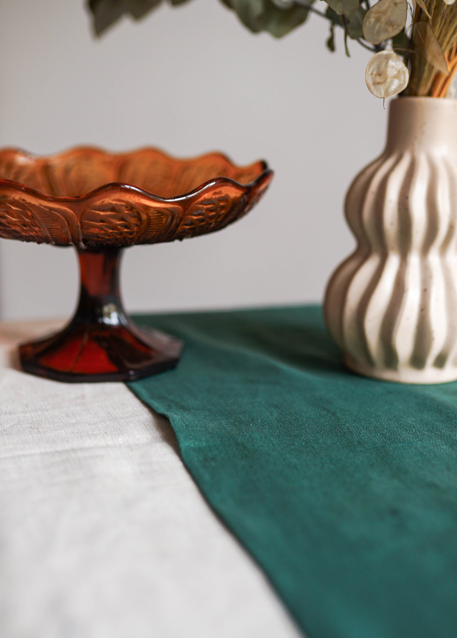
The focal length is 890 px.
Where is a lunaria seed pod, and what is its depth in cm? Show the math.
Position in the image: (386, 75)
Opposite edges: (385, 51), (386, 97)
Size in the image = sqrt((386 - 385)^2 + (97 - 51)^2) = 46 px
Physical size: about 2.7 cm
Distance from the camera = focal length * physical size / size in the image = 890 * 2.7 / 46 = 52.2 cm
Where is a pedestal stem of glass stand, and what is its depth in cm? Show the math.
Position in the image: (100, 288)
Opposite edges: (99, 252), (100, 323)
Size in the image = sqrt((100 - 99)^2 + (323 - 252)^2) = 71 px
Physical size: about 5.1 cm
Distance from the camera = focal length * physical size / size in the image = 890 * 5.1 / 71 = 63.9 cm
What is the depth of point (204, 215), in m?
0.574
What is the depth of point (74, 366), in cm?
60.2
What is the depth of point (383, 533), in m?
0.421
